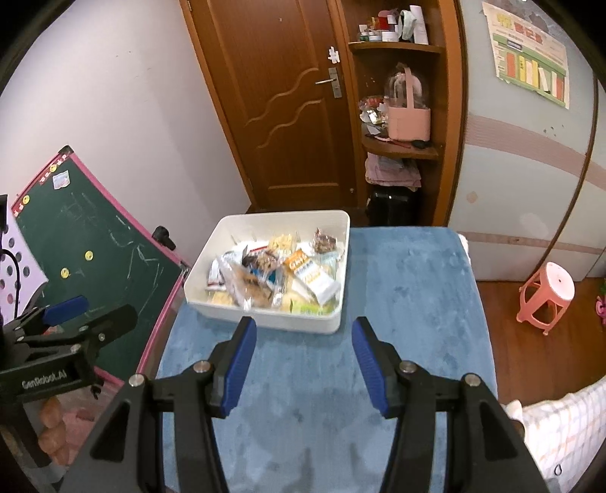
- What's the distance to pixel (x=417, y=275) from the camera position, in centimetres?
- 43.7 cm
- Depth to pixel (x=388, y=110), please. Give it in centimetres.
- 72.1 cm
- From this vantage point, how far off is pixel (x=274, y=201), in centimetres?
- 180.6 cm
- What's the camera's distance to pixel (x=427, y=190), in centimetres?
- 89.9 cm
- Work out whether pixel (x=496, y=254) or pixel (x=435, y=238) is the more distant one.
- Pixel (x=496, y=254)
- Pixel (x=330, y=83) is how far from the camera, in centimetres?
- 102.2 cm
